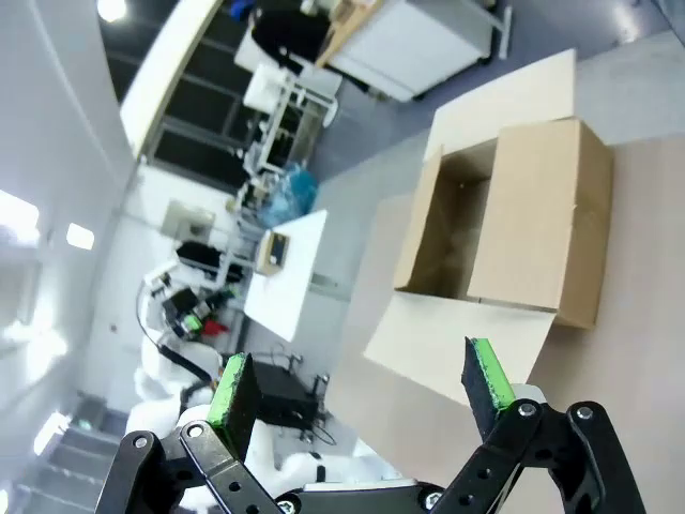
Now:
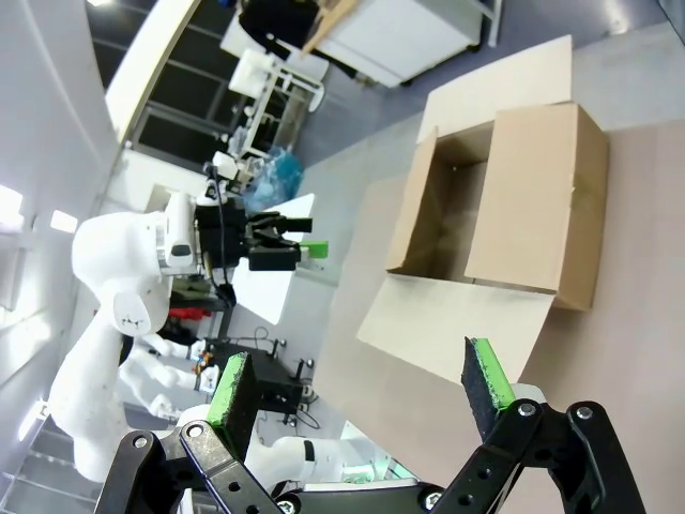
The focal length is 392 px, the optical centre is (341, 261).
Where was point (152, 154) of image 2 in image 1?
[168, 169]
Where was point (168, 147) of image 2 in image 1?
[184, 162]
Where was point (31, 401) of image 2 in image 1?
[47, 415]
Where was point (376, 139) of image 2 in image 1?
[389, 154]
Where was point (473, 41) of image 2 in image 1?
[484, 53]
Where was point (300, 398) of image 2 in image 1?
[315, 414]
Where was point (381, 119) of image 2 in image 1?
[394, 133]
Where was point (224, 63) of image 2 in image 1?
[238, 78]
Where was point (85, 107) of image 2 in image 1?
[100, 123]
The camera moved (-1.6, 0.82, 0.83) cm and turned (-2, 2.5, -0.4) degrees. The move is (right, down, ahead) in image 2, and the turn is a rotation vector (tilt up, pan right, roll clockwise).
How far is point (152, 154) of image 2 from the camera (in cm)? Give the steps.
Match in image 1: (168, 169)
Lens distortion: too large to triangulate
Depth by eye: about 434.5 cm
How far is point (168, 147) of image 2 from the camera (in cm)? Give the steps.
Match in image 1: (184, 162)
Lens distortion: too large to triangulate
Depth by eye: about 442.3 cm
